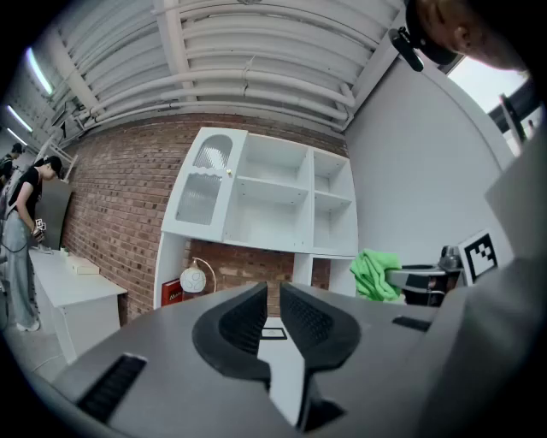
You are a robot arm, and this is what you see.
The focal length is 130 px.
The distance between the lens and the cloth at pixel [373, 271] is 19 centimeters.
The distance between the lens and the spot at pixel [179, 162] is 91 centimeters.
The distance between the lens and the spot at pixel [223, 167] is 61 centimeters.
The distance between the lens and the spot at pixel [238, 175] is 65 centimeters.
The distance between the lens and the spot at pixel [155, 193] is 82 centimeters.
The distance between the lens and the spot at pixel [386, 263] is 18 centimeters.
